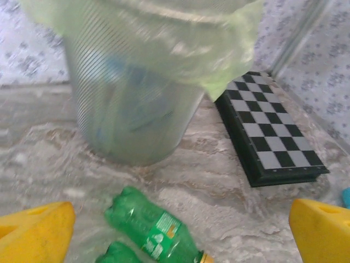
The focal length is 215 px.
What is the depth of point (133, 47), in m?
0.19
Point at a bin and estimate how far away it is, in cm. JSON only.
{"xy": [137, 82], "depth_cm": 23.5}
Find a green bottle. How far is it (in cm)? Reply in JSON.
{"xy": [153, 231], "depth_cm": 27.5}
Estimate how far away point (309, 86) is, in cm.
72.6
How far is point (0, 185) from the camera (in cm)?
31.7
